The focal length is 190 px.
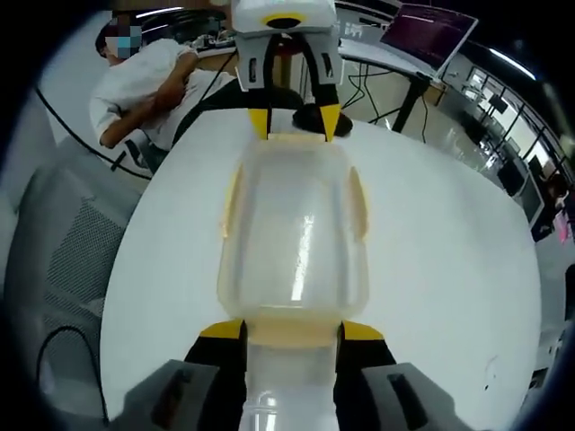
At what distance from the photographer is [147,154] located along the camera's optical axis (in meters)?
0.56

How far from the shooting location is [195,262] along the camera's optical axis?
176 millimetres

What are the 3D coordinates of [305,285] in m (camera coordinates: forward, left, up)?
(0.161, -0.014, -0.049)

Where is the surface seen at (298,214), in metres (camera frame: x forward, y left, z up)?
(0.194, -0.010, 0.016)

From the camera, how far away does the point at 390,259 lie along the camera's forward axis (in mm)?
187

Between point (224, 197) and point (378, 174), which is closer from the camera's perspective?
point (224, 197)

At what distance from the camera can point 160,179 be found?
227 mm

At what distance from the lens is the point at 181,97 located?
486 mm

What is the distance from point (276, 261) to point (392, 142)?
0.31m

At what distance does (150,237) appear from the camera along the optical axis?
18.5cm

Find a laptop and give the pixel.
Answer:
(427, 26)

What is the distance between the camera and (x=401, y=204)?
223mm

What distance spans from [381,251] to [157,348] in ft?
0.86

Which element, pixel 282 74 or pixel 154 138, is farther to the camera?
pixel 282 74

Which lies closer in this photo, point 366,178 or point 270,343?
point 270,343

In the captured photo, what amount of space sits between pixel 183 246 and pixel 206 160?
134mm

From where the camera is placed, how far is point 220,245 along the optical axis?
0.612 ft

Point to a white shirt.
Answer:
[144, 77]

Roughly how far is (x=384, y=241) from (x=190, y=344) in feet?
0.76
